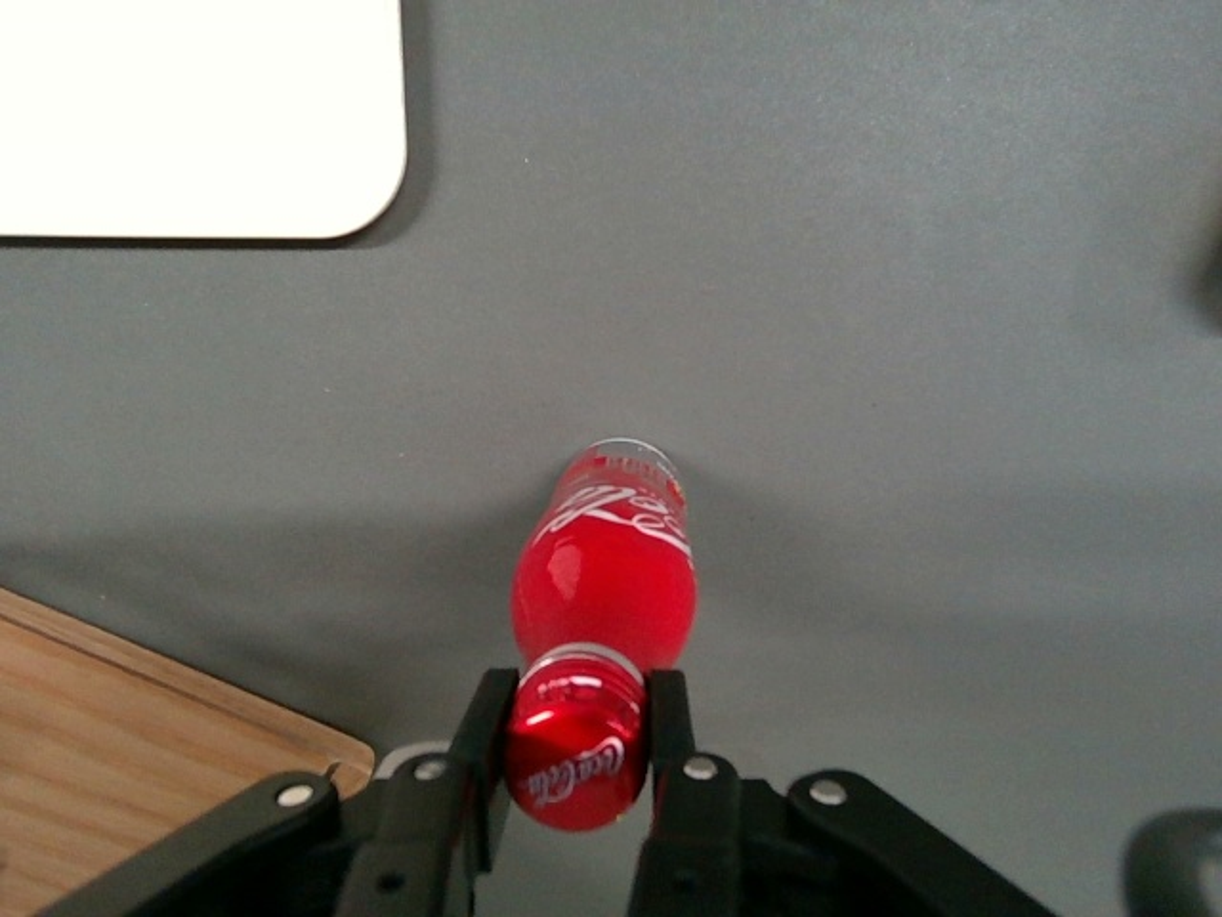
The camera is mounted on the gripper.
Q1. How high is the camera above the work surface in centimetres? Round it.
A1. 30 cm

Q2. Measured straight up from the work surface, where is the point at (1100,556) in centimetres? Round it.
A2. 0 cm

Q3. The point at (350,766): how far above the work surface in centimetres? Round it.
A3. 2 cm

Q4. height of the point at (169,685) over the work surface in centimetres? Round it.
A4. 2 cm

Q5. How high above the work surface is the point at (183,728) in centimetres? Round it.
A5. 4 cm

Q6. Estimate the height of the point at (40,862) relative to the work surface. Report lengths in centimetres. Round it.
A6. 11 cm

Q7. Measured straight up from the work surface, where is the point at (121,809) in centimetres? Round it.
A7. 8 cm

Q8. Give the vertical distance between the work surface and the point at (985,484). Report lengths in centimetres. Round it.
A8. 0 cm

